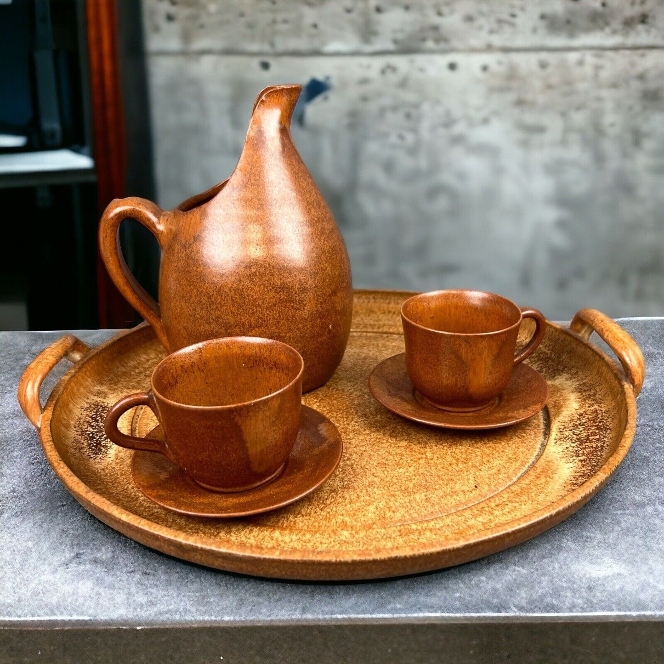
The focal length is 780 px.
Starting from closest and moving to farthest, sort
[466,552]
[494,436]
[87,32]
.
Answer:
1. [466,552]
2. [494,436]
3. [87,32]

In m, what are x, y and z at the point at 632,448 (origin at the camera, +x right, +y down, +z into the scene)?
(0.23, 0.09, 0.60)

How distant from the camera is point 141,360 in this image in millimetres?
757

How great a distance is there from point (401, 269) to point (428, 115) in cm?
32

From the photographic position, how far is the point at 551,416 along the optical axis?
2.05 ft

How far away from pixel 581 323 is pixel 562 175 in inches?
35.4

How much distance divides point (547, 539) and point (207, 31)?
123 cm

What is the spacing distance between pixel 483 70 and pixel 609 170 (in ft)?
1.07

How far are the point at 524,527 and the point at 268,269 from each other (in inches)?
10.6

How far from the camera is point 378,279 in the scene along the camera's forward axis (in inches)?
63.7

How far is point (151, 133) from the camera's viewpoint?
151cm

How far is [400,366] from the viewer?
2.22 feet

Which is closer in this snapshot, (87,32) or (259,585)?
(259,585)

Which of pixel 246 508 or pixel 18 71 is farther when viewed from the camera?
pixel 18 71

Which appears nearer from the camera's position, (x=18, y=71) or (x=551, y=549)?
(x=551, y=549)

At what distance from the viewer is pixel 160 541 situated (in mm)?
449

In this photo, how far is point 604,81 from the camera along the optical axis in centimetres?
148

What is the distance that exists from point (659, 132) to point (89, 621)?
1447mm

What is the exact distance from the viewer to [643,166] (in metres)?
1.55

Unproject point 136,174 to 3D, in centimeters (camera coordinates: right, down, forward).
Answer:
(-39, -31, 154)

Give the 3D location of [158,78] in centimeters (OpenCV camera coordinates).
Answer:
(-33, -48, 147)

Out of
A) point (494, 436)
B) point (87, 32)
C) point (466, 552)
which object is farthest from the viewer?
point (87, 32)

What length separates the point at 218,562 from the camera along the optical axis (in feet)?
1.45
